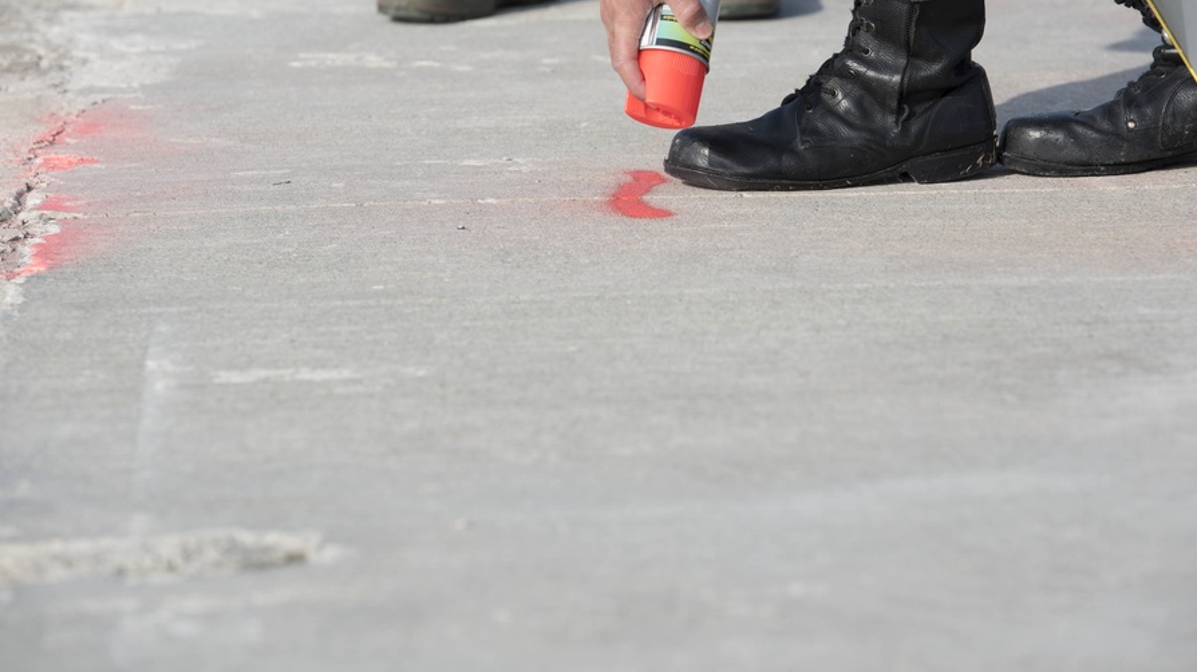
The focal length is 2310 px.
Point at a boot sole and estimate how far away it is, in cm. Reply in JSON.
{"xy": [891, 174], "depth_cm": 200.4}
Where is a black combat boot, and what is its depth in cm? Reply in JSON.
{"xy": [877, 76], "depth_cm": 198.0}
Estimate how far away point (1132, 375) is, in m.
1.605
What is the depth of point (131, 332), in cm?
168.4
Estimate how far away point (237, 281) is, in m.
1.775
